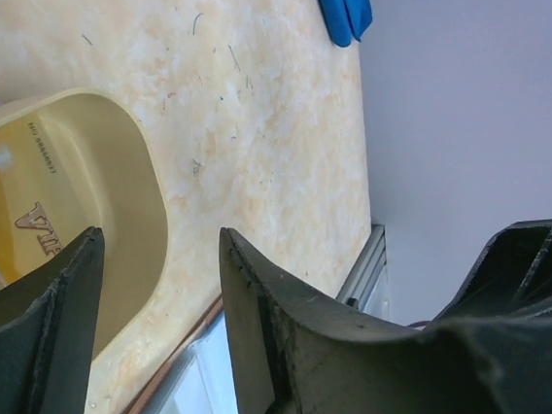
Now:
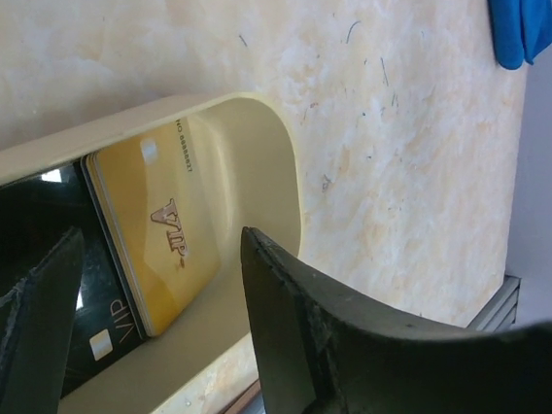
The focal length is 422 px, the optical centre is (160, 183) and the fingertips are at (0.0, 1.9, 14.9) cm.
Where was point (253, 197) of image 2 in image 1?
[119, 191]
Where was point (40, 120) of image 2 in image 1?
out of view
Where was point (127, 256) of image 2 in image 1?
out of view
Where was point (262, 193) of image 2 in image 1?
[127, 185]
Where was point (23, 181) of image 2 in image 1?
out of view
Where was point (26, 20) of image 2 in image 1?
out of view
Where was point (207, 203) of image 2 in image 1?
[79, 202]
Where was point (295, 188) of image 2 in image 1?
[154, 176]
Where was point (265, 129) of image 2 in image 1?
[114, 122]
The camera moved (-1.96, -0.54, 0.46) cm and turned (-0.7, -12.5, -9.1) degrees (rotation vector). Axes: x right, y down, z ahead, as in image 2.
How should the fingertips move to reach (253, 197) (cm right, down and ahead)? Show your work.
In image 1: (119, 191)
Lens distortion: small
Without the rotation = (119, 191) rotated by (0.7, 12.5, 9.1) degrees = (211, 187)
Disparity in x = 211 - 253 = -42 px
Pixels from centre = 211 - 160 = 51 px
Depth = (focal length · move right - pixels from centre · move ahead) / disparity = (422 · (-1.96) - 51 · 0.46) / (-42) = (-827.12 - 23.46) / (-42) = -850.58 / (-42) = 20.3 cm
Right of the camera = (x - centre x) · depth / focal length = (253 - 160) · 20.3 / 422 = 4.5 cm
Down from the camera = (y - centre y) · depth / focal length = (197 - 183) · 20.3 / 422 = 0.7 cm
Offset = (right, down, depth) - fingertips = (4.5, 0.7, 20.3) - (0.0, 1.9, 14.9) = (4.5, -1.2, 5.4) cm
Between the fingers? no
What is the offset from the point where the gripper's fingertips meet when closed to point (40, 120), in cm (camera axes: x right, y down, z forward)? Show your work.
In image 1: out of view, so can't triangulate
Estimated depth ≈ 15.3 cm
Right of the camera = (x - centre x) · depth / focal length = (40 - 160) · 15.3 / 422 = -4.4 cm
Down from the camera = (y - centre y) · depth / focal length = (120 - 183) · 15.3 / 422 = -2.3 cm
Offset = (right, down, depth) - fingertips = (-4.4, -2.3, 15.3) - (0.0, 1.9, 14.9) = (-4.4, -4.2, 0.4) cm
Between the fingers? no
